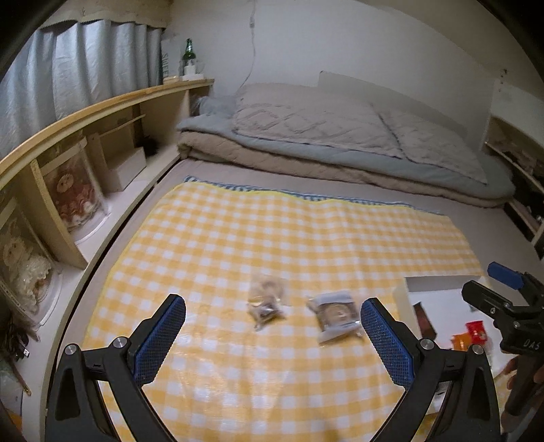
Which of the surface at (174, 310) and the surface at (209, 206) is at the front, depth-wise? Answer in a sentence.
That's the surface at (174, 310).
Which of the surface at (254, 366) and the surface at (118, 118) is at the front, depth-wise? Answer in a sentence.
That's the surface at (254, 366).
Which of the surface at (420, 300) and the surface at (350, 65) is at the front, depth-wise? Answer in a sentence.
That's the surface at (420, 300).
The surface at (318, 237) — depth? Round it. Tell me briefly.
49 cm, roughly.
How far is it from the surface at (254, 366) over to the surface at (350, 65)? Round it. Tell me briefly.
Roughly 126 cm.
